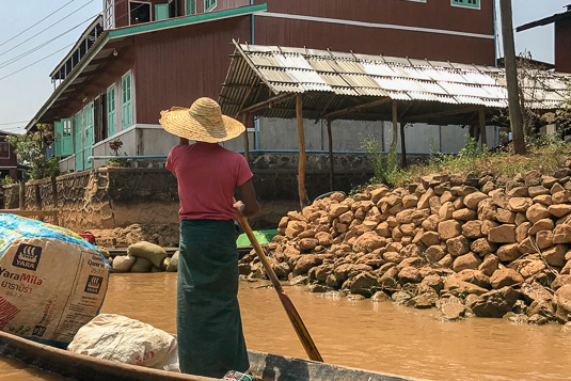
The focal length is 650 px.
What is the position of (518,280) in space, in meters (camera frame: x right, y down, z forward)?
(2.70, 1.04, 7.47)

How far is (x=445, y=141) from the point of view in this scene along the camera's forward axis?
58.3ft

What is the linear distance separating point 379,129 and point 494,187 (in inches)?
325

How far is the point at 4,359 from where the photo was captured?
5.29 meters

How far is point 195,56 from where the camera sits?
1623cm

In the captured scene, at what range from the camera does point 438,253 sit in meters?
8.81

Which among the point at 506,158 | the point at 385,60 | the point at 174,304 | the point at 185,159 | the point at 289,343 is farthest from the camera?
the point at 385,60

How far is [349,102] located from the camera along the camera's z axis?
45.9 ft

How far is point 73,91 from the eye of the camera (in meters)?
21.6

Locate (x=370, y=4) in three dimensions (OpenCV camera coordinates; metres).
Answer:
(2.29, -4.97, 17.46)

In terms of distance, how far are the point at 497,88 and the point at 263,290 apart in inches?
296

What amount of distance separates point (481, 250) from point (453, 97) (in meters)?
5.55

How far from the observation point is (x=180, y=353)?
4.20 m

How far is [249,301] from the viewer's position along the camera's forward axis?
29.3ft

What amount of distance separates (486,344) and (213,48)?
11966 millimetres

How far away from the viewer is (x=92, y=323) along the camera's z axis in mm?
5026

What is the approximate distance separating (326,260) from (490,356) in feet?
15.8

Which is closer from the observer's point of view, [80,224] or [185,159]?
[185,159]

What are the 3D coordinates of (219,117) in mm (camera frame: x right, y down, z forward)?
(-439, -480, 4289)

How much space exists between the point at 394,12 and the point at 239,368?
50.0 feet

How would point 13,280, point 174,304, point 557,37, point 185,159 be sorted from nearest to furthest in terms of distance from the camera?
point 185,159 < point 13,280 < point 174,304 < point 557,37

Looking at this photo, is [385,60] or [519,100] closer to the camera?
[519,100]

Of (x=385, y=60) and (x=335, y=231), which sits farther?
(x=385, y=60)
